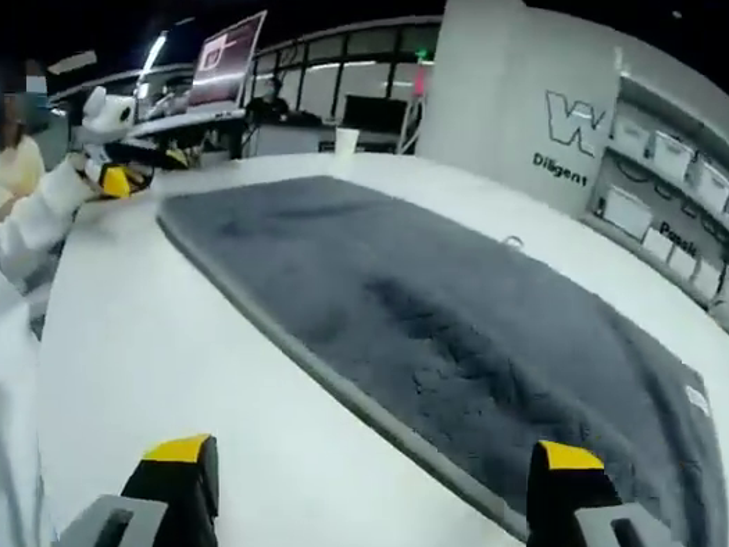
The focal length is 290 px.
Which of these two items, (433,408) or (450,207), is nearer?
(433,408)

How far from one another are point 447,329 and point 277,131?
102.02 inches

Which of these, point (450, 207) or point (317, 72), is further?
point (317, 72)

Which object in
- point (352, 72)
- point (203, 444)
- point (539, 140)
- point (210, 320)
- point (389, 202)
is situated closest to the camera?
point (203, 444)

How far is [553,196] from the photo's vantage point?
2.136 m

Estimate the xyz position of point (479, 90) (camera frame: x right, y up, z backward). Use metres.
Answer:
(1.031, 1.701, -2.167)

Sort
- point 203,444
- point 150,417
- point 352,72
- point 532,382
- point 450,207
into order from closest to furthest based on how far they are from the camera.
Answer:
point 203,444 < point 150,417 < point 532,382 < point 450,207 < point 352,72

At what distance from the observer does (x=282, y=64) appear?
429.7cm

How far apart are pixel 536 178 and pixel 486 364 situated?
2653 millimetres

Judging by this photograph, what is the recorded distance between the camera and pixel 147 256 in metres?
0.244

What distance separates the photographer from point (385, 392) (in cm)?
15.0

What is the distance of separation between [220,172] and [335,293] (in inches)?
19.90

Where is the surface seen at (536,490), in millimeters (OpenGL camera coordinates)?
(61, -73, -68)

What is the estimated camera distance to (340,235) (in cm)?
31.2

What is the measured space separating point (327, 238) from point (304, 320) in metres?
0.128

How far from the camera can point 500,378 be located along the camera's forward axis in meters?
0.162

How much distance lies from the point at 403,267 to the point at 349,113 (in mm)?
3975

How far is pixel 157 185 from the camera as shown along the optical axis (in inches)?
18.71

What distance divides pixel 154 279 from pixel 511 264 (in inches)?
14.78

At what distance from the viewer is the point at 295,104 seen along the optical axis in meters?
4.481

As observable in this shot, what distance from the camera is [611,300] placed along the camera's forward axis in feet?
1.058

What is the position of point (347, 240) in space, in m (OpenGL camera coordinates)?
(-0.017, 0.034, -0.302)

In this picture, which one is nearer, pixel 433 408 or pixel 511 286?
pixel 433 408
